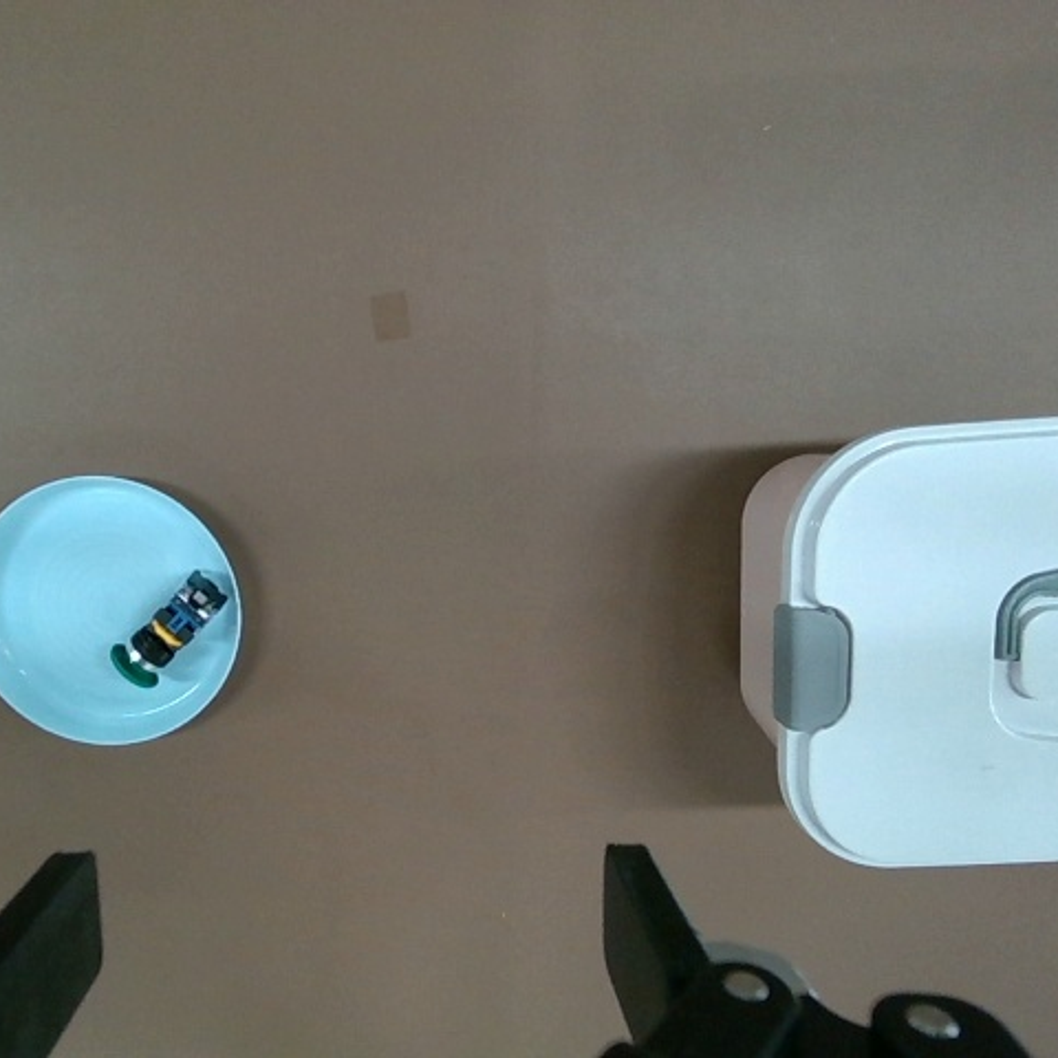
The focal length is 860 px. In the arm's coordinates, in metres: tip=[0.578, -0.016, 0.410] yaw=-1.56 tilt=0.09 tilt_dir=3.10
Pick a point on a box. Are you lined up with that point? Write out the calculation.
Box: pixel (953, 640)
Where the gripper would land: (398, 518)
Gap right in the picture: about 0.290 m
Gap up in the picture: about -0.045 m
Picture right, in the arm's axes = (cos(yaw), sin(yaw)) = (cos(-1.56), sin(-1.56)) = (0.011, -1.000)
Picture up, in the arm's axes = (-sin(yaw), cos(yaw)) = (1.000, 0.011)
Move = gap right * picture right + gap up * picture up = 0.290 * (0.011, -1.000) + (-0.045) * (1.000, 0.011) = (-0.042, -0.290) m
Target = tip + move = (0.578, -0.016) + (-0.042, -0.290) = (0.536, -0.306) m
Length of the move = sqrt((-0.042)^2 + (-0.290)^2) = 0.293 m
Lined up (within 0.02 m)? 0.293 >= 0.02, so no
